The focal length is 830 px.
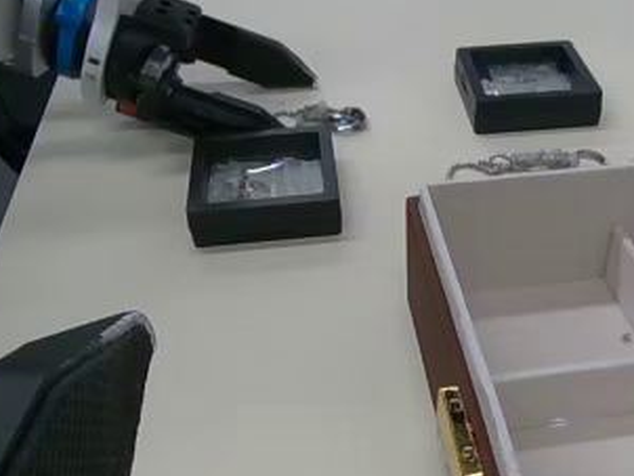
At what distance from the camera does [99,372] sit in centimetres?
8.3

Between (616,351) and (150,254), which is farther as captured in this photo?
(150,254)

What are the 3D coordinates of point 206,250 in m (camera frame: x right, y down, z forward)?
(-0.050, 0.007, 0.380)

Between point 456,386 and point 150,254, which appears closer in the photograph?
point 456,386

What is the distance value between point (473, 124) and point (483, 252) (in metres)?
0.150

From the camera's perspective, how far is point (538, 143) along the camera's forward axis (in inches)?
17.00

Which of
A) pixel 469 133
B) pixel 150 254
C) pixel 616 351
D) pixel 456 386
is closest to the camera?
pixel 456 386

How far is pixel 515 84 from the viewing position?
1.540 feet

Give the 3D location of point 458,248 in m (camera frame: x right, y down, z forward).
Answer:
(0.054, 0.005, 0.311)

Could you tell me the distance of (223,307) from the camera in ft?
1.141

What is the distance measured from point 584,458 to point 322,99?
288 millimetres

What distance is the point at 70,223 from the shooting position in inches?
16.01

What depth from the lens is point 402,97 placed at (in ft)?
1.583

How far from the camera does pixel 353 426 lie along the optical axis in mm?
288

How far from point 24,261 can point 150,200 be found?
67mm

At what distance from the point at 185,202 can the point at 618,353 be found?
0.721 feet

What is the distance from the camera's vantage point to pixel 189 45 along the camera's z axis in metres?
0.450

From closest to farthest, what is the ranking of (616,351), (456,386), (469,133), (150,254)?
(456,386) < (616,351) < (150,254) < (469,133)

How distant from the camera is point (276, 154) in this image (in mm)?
428

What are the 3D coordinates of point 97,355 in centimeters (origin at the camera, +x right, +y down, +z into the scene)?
(-2.2, 1.2, 8.4)

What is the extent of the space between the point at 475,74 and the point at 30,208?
246 millimetres

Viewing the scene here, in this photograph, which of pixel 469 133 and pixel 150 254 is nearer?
pixel 150 254

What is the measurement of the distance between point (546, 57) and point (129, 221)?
0.863 ft
